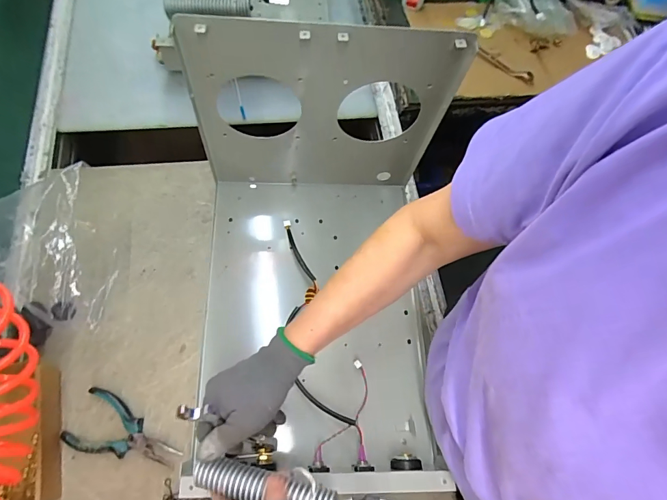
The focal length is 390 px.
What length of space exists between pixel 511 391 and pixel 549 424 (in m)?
0.04

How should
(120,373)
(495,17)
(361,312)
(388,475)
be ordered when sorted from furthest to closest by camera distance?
(495,17)
(120,373)
(388,475)
(361,312)

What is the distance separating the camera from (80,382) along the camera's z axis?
20.27 inches

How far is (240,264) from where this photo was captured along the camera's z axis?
61.3 centimetres

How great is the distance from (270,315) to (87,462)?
0.31m

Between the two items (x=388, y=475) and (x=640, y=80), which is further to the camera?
(x=388, y=475)

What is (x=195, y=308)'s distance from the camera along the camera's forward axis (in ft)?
1.91

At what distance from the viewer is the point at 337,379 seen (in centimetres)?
53.9

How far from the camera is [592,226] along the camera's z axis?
0.738 ft

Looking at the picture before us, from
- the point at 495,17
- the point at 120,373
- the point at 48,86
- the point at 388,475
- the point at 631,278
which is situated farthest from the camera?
the point at 495,17

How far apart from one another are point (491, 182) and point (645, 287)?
5.24 inches

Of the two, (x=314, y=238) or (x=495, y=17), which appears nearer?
(x=314, y=238)

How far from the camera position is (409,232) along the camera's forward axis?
0.38 meters

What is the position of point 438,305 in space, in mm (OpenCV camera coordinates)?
(168, 91, 632)

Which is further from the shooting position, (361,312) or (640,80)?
(361,312)

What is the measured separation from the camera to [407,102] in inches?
30.44

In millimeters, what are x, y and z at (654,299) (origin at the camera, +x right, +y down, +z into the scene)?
(153, 24, 192)

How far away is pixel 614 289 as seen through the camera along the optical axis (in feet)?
0.69

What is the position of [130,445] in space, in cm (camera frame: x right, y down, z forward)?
(-27.0, 26.0, 48.8)

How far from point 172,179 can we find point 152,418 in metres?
0.39

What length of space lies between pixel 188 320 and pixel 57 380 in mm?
188

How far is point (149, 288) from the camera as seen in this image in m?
0.58

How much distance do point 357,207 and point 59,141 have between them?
0.56 metres
